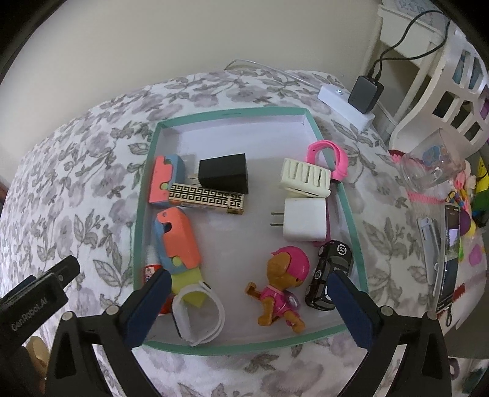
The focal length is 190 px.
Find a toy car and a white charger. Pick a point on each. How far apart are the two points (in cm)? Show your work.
Toy car: pixel (335, 254), depth: about 16.8 cm
White charger: pixel (304, 214), depth: about 17.5 cm
Difference in the image plane: about 5.0 cm
Depth difference = 17.5 - 16.8 = 0.7 cm
Straight-line distance = sqrt(difference in the image plane^2 + depth difference^2) = sqrt(5.0^2 + 0.7^2) = 5.0 cm
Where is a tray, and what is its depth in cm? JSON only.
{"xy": [237, 245], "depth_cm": 19.6}
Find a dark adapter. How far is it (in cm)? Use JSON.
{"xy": [365, 92], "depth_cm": 21.9}
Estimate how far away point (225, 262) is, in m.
0.189
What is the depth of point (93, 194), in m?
0.225
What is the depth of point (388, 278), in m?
0.179
